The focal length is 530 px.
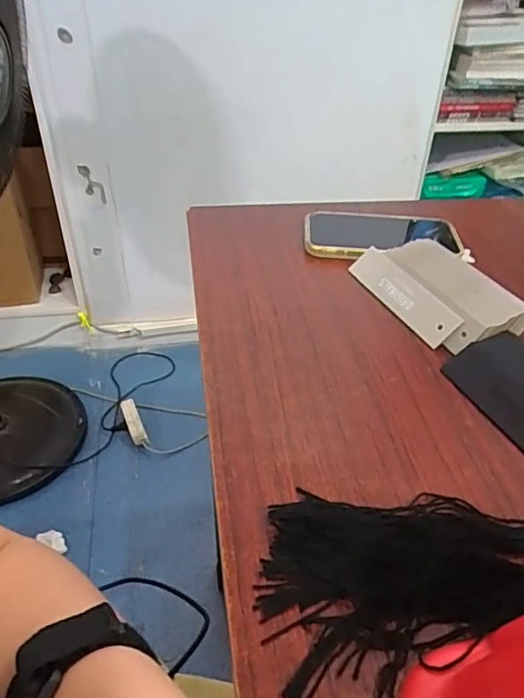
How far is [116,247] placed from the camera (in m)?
1.340

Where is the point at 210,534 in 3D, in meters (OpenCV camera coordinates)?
(-0.107, 0.385, 1.105)

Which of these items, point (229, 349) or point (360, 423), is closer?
point (360, 423)

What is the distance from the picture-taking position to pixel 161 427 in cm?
138.6

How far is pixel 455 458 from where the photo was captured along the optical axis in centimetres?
33.5

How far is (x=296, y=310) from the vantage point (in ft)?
1.494

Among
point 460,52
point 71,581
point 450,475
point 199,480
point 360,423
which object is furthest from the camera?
point 460,52

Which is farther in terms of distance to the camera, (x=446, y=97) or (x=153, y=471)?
(x=446, y=97)

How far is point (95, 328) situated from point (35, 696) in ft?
4.577

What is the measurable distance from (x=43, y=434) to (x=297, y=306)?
99.3cm

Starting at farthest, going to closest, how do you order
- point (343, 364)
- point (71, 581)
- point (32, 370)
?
point (32, 370) → point (343, 364) → point (71, 581)

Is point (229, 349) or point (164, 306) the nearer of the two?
point (229, 349)

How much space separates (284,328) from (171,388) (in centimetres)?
105.8

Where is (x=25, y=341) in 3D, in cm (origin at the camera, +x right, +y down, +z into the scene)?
(-67.7, -2.1, 152.3)

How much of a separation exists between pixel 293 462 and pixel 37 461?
41.17 inches

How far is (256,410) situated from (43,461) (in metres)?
1.002

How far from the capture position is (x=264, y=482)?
0.315 m

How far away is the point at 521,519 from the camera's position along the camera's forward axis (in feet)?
0.991

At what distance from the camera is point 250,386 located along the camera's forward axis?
381 mm

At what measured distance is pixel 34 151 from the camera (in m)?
1.263

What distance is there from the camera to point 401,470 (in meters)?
0.325

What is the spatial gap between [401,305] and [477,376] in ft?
0.318

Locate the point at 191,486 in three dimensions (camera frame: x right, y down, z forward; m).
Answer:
(-0.156, 0.305, 1.178)
